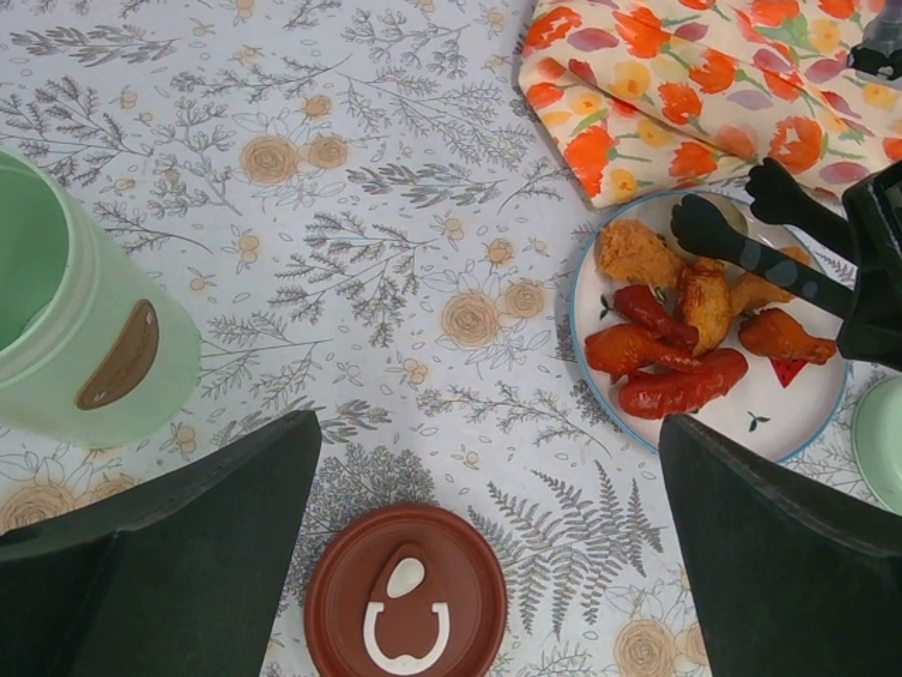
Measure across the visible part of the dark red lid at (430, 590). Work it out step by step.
Actual size ≈ 11.1 cm
Opposite edges: (307, 590), (505, 590)
Size in pixels = 505 - 307 = 198 px
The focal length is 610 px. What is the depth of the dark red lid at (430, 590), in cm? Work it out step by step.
Distance = focal length × actual size / size in pixels = 610 × 11.1 / 198 = 34.2 cm
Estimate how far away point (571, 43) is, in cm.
44.4
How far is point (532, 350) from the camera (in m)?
0.414
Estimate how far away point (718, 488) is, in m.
0.111
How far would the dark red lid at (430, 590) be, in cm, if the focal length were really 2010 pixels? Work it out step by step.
Distance = focal length × actual size / size in pixels = 2010 × 11.1 / 198 = 112.7 cm
